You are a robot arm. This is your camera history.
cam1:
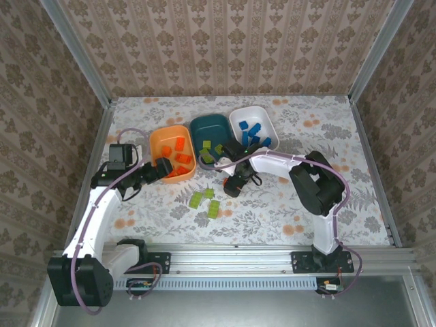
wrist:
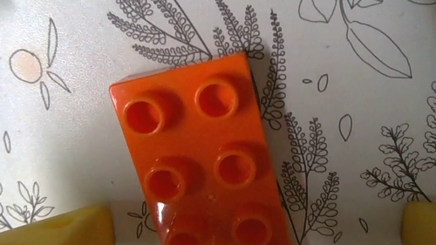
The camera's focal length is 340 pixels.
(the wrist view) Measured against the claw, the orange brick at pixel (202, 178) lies left.
